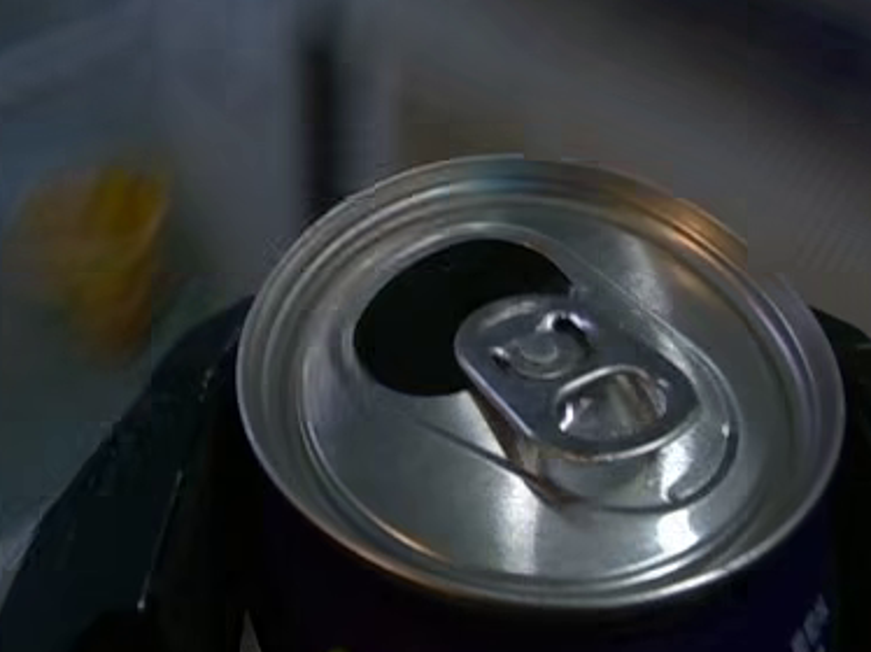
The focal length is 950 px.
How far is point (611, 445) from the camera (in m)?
0.072
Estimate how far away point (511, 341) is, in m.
0.078
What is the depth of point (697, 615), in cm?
6.3
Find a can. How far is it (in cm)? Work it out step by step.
Pixel: (546, 427)
Endpoints: (264, 476), (832, 476)
Size in pixels = 832 - 264 = 568 px
Real size ~ 4.2 cm
Distance = focal length * real size / size in pixels = 950 * 4.2 / 568 = 7.0 cm
